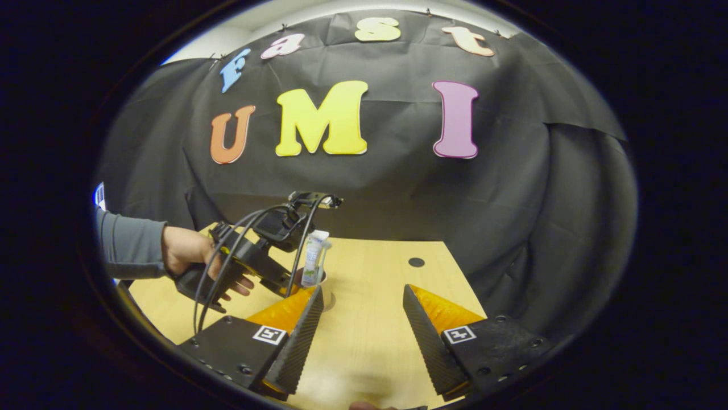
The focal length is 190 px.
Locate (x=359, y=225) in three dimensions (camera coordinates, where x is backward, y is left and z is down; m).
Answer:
(-0.681, 0.025, 0.064)

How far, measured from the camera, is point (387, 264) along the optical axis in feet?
1.780

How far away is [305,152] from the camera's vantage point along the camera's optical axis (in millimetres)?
624

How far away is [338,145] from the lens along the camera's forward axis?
58.5 centimetres

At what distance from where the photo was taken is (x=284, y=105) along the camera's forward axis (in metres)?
0.567

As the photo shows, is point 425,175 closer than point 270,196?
Yes

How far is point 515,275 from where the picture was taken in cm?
60.1

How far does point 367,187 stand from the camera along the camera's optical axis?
0.611m

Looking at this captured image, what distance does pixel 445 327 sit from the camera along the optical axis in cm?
7.8

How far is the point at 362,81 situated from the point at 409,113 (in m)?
0.223

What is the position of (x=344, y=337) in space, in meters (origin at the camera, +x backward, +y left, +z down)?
(-0.280, 0.043, 0.285)

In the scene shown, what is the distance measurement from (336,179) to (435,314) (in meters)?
0.584

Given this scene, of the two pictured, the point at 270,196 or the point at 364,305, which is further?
the point at 270,196

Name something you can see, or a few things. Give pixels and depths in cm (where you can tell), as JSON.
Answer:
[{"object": "table", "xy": [369, 341], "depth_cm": 27.0}, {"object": "thin coaster", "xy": [330, 300], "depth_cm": 38.5}, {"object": "cup", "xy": [322, 278]}]

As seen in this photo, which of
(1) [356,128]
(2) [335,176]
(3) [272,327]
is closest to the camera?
(3) [272,327]

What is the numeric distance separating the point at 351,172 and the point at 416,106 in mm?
336

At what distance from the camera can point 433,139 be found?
1.627 ft

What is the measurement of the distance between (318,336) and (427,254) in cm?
45.0
